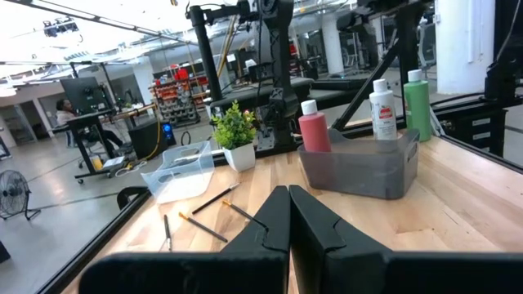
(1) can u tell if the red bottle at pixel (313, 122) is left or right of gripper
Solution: Looks like right.
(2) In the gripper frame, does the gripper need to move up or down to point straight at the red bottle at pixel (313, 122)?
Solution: Go down.
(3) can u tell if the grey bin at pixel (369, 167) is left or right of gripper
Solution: Looks like right.
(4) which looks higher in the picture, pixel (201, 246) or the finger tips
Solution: In the picture, the finger tips appear higher than pixel (201, 246).
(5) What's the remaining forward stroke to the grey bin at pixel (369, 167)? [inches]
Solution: 12.0 in more.
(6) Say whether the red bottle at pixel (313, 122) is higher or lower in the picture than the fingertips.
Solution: The red bottle at pixel (313, 122) is higher in the picture.
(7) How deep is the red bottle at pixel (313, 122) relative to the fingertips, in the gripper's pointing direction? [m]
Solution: Around 0.392 m forward.
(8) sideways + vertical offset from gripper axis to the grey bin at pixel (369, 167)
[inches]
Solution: It's 6.5 in right and 4.8 in down.
